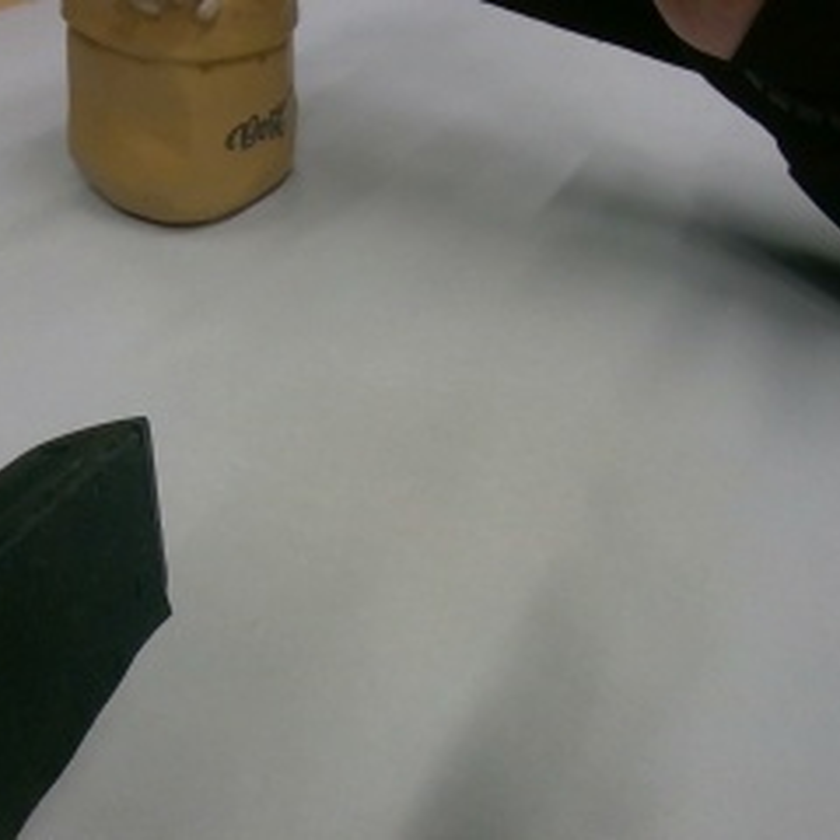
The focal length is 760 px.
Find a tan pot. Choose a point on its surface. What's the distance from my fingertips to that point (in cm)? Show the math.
Where the fingertips would meet: at (530, 464), depth ~ 11.2 cm
Tan pot: at (180, 78), depth ~ 24.0 cm
Forward = object depth - fingertip depth = 24.0 - 11.2 = 12.8 cm
Right of the fingertips ~ -9.9 cm
Down from the fingertips ~ -11.5 cm
Total distance = sqrt(forward**2 + right**2 + down**2) = sqrt(12.8**2 + (-9.9)**2 + (-11.5)**2) = 19.9 cm
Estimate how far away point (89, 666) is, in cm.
7.3
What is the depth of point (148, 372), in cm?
22.6
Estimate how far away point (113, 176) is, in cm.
26.2
